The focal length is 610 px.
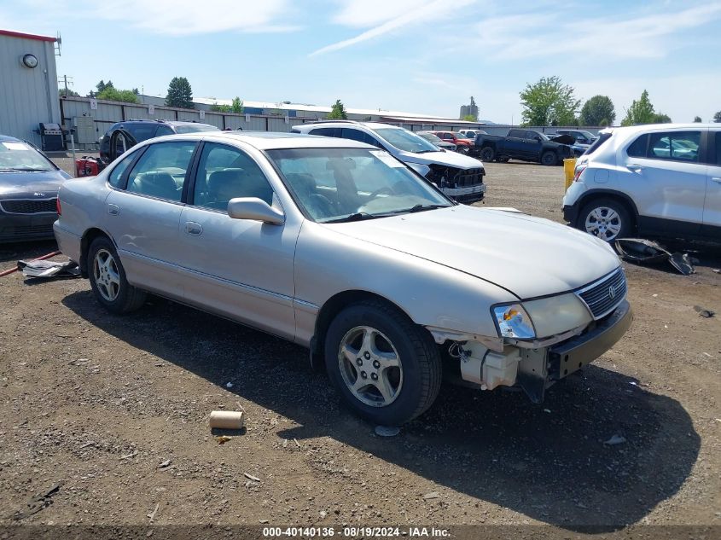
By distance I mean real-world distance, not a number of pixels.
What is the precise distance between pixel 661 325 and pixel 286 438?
383 centimetres

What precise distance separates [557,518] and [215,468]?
174 centimetres

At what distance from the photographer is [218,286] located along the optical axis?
436 cm

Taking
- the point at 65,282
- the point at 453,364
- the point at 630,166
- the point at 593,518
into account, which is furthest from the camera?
the point at 630,166

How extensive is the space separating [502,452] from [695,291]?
14.7ft

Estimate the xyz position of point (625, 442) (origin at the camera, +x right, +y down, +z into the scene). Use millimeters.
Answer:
(1536, 1001, 3527)

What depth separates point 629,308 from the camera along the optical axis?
3.90m

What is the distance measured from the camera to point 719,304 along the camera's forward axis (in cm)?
626

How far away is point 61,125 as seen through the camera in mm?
27516

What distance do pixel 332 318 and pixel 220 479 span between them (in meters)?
1.16

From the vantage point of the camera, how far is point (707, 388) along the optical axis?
426cm

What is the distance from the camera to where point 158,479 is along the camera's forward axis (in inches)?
123

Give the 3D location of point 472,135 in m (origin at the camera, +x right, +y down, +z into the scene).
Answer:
(7.70, -9.28, 41.84)

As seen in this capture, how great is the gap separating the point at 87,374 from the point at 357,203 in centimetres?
229

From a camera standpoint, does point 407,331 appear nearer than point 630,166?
Yes

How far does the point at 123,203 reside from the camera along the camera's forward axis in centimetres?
518

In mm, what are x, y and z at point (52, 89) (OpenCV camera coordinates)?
(-13609, -7992, 26844)

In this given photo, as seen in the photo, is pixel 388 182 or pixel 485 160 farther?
pixel 485 160

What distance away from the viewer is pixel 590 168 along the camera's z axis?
8625 millimetres

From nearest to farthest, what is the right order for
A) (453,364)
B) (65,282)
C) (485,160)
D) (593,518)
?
(593,518) < (453,364) < (65,282) < (485,160)

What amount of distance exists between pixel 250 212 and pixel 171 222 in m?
1.08

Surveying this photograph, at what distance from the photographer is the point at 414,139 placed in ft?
43.4

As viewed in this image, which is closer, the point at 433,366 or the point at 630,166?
the point at 433,366
